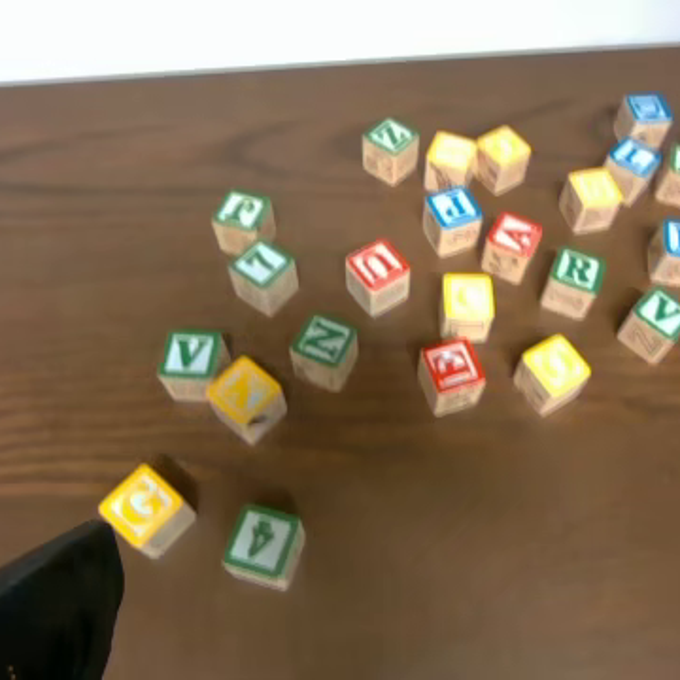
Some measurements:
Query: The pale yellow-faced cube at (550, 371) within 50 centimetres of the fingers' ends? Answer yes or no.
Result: Yes
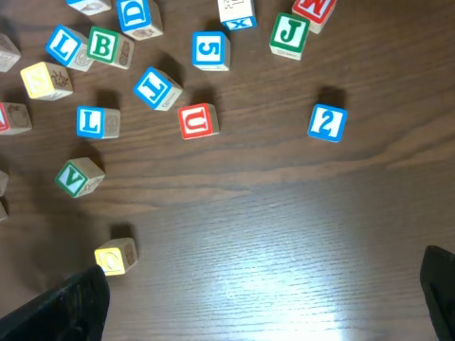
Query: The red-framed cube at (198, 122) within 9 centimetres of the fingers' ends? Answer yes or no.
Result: No
